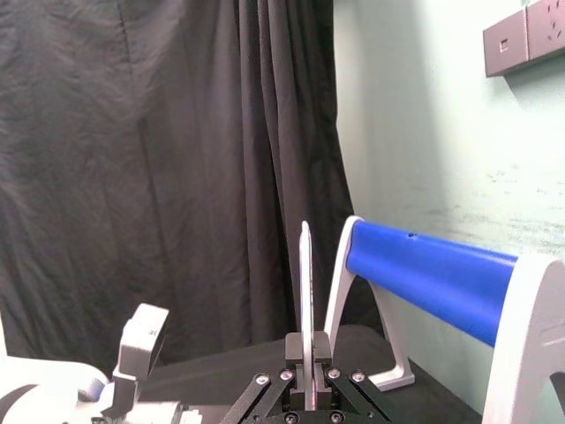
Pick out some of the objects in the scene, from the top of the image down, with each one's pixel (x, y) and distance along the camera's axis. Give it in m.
1. wall socket: [506, 41], 0.593 m
2. black curtain: [174, 155], 1.162 m
3. blue and white rack: [514, 306], 0.234 m

